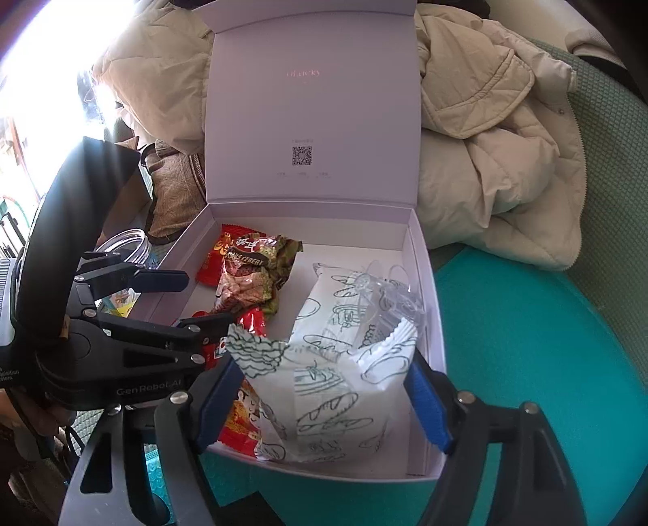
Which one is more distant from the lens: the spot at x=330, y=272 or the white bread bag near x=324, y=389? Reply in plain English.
Seen from the camera, of the spot at x=330, y=272 and the white bread bag near x=324, y=389 the further one is the spot at x=330, y=272.
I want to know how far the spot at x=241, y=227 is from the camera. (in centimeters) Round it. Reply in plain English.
From the lens, the spot at x=241, y=227 is about 26 cm away.
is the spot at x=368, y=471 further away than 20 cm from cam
no
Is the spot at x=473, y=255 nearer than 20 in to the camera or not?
yes
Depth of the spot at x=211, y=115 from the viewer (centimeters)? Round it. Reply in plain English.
Measured from the camera, the spot at x=211, y=115 is 21 cm away.
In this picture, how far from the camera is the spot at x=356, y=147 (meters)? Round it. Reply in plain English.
The distance from the camera to the spot at x=356, y=147 is 0.21 m.
